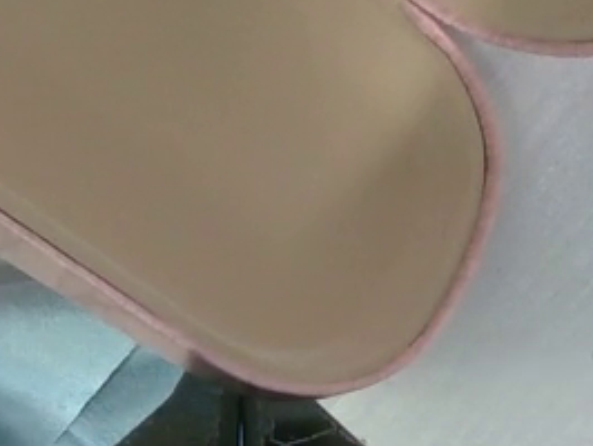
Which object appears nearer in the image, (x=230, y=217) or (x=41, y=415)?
(x=230, y=217)

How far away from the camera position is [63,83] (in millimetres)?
109

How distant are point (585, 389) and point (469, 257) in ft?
0.161

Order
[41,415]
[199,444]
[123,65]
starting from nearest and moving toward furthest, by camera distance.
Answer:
[199,444] < [123,65] < [41,415]

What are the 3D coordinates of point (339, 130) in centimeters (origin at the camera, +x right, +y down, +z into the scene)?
(0.6, -1.3, 12.1)

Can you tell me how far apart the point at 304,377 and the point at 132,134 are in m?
0.038

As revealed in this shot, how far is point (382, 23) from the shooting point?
12.4 cm

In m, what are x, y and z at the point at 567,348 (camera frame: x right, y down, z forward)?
(0.045, 0.021, 0.145)

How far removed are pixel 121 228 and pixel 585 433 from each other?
0.093 metres

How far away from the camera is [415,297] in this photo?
10.9cm

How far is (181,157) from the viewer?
0.112 metres

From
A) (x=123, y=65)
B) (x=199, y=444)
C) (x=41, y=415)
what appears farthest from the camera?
(x=41, y=415)

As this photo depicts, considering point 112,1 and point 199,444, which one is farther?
point 112,1

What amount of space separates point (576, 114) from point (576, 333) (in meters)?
0.037

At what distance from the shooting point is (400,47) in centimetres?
12.4

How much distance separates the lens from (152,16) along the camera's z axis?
0.385 feet

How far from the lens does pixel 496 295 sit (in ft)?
0.469

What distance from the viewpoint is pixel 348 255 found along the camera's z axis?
0.112 meters

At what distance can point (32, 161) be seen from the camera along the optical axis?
0.099 metres

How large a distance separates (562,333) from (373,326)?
0.171ft

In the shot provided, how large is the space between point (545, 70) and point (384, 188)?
0.032 m

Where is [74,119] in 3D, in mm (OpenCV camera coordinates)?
(-27, -13, 106)

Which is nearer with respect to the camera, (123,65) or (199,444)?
(199,444)
